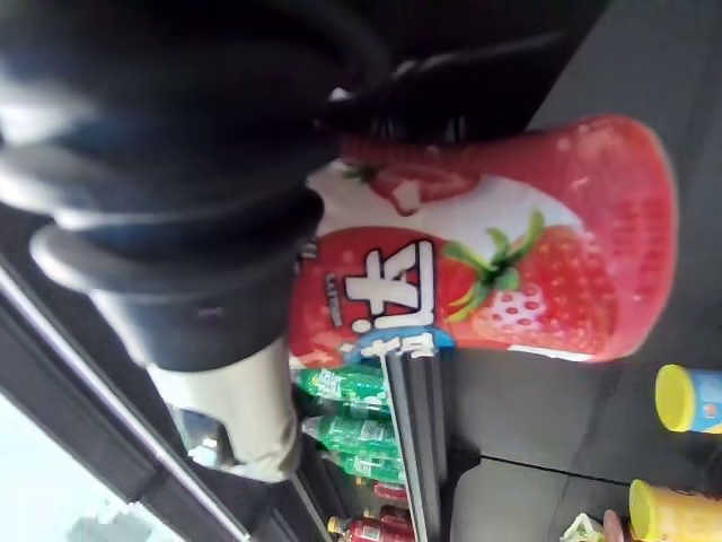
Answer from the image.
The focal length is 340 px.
The camera depth at the surface at (568, 208) is 68 millimetres.
Between the surface at (112, 295) and the surface at (568, 208), the distance is 86 millimetres.
Relative to the camera, the surface at (563, 236) sits at a depth of 69 millimetres.
The 3D distance between the surface at (622, 247) and the surface at (524, 244) comes to 18 millimetres.
The photo places the surface at (112, 295) at a depth of 59 millimetres.
Looking through the camera, the surface at (467, 256) is about 73 millimetres away.
From where the picture was taken, the surface at (357, 46) is about 70 millimetres away.
The straight-line distance between the surface at (563, 236) and the surface at (357, 46) is 57 millimetres.
